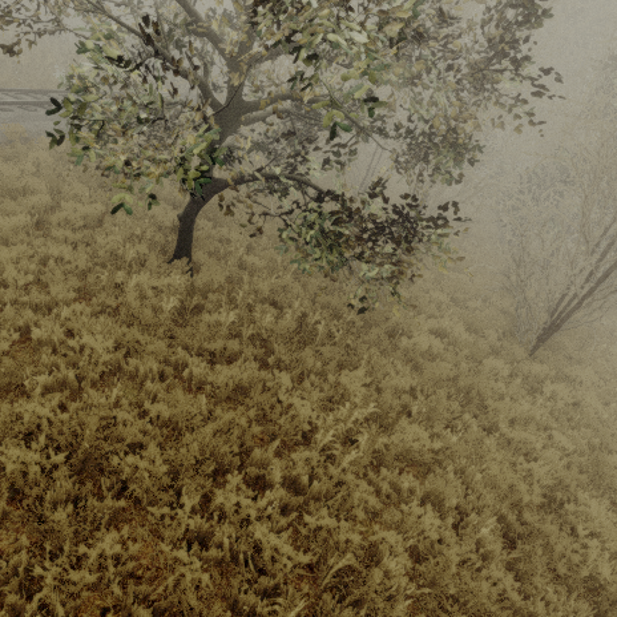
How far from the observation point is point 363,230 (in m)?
7.52

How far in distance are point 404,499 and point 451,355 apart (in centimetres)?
421

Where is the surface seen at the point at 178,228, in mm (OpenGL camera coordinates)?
(-2782, 1727, -8700)

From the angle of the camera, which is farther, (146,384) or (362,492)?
(146,384)

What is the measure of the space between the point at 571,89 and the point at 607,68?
1723 mm

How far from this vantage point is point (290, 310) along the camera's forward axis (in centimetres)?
785

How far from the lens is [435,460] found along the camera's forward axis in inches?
267

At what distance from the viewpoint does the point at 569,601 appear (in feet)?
17.2

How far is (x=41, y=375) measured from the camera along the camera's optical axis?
5.10 m

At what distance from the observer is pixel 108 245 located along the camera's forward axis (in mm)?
7891

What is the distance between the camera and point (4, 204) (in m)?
8.05

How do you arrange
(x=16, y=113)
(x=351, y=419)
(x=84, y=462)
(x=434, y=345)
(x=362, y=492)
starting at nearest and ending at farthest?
(x=84, y=462) < (x=362, y=492) < (x=351, y=419) < (x=434, y=345) < (x=16, y=113)

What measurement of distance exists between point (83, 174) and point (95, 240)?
11.9ft

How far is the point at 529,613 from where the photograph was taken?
5.11 meters

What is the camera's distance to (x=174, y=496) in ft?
15.0

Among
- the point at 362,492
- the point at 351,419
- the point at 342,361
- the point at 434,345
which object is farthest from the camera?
the point at 434,345

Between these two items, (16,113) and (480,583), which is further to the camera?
(16,113)

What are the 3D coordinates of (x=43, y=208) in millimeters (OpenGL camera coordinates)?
(-5959, 2257, -8823)

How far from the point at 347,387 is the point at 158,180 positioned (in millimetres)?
4165

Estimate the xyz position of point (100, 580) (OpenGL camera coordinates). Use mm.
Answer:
(-1931, -2487, -3905)

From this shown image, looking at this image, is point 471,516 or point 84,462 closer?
point 84,462

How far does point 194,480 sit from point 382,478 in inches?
99.9

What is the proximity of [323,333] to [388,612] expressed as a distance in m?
4.39
